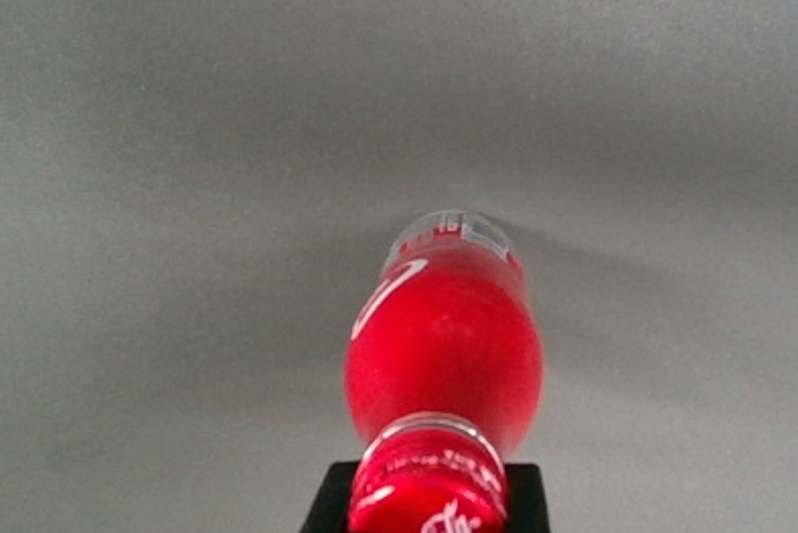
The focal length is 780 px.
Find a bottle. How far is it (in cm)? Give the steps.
Location: (444, 351)
Edge pixels: (351, 410), (535, 410)
Apparent span = 535 − 351 = 184 px
True span ≈ 4.4 cm
Depth = focal length × true span / apparent span = 780 × 4.4 / 184 = 18.7 cm
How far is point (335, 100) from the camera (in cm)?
28.9
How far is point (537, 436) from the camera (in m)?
0.318
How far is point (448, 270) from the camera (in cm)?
20.0
